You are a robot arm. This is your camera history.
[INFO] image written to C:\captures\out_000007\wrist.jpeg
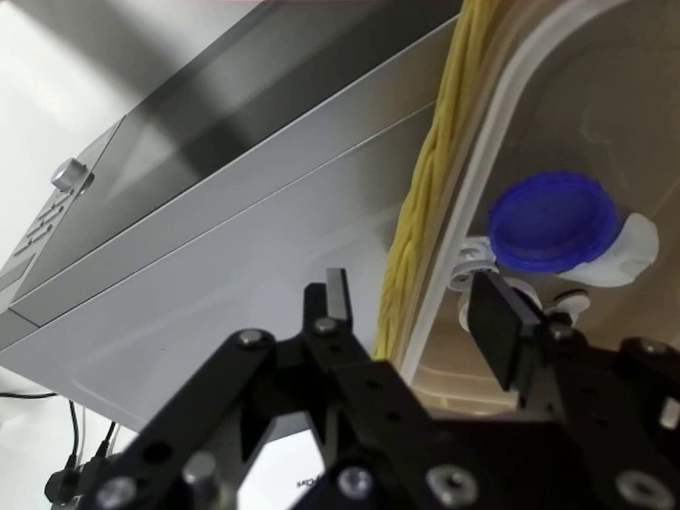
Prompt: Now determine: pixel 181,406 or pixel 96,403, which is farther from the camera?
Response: Pixel 96,403

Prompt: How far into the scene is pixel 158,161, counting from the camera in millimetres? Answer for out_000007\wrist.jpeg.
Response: About 287 millimetres

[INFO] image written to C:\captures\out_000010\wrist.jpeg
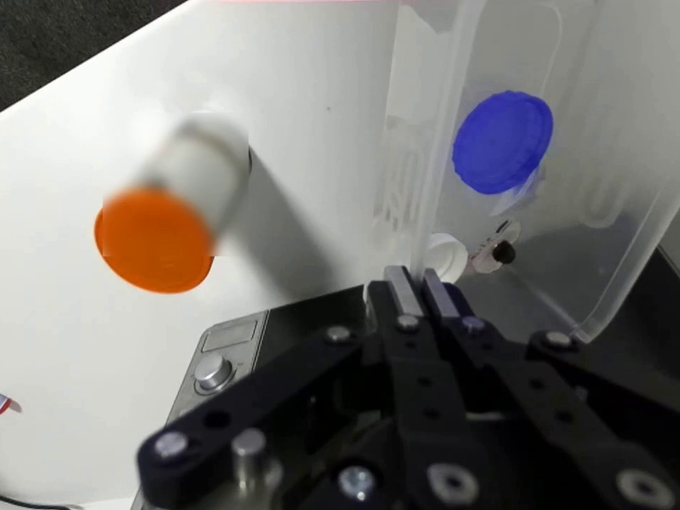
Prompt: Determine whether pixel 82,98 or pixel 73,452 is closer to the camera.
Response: Pixel 82,98

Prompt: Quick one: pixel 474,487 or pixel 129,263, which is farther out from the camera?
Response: Pixel 129,263

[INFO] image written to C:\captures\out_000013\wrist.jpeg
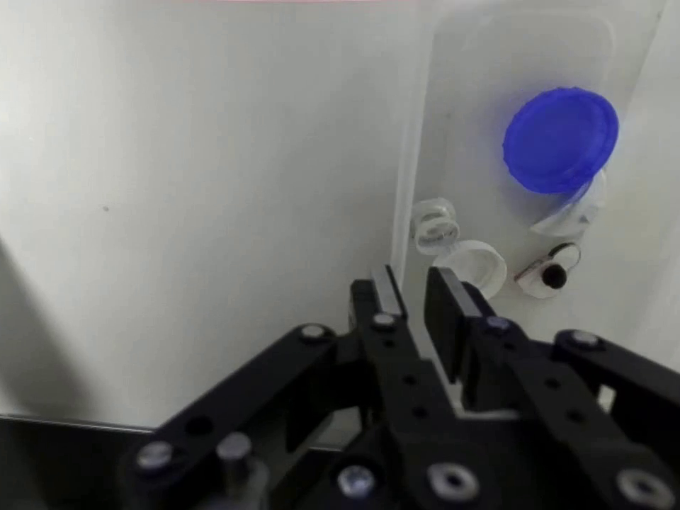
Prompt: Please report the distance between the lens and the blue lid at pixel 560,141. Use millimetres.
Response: About 206 millimetres

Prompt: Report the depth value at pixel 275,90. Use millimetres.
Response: About 206 millimetres

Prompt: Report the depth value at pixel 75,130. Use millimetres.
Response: About 221 millimetres

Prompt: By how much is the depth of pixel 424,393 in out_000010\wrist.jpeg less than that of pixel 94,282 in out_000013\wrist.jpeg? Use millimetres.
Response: 173 millimetres

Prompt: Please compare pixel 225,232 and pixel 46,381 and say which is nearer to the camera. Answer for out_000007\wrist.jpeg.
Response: Pixel 225,232

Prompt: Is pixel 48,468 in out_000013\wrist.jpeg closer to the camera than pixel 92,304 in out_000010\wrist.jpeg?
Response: Yes

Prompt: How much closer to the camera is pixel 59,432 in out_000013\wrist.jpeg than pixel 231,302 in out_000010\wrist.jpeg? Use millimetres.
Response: 181 millimetres

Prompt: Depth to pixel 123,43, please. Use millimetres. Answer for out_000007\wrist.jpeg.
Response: About 420 millimetres

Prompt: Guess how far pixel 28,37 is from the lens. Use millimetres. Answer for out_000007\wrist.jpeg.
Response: About 415 millimetres

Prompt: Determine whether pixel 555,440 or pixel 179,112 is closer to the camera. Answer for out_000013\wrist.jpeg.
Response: Pixel 555,440

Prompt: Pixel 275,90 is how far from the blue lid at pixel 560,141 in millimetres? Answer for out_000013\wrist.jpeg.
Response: About 120 millimetres

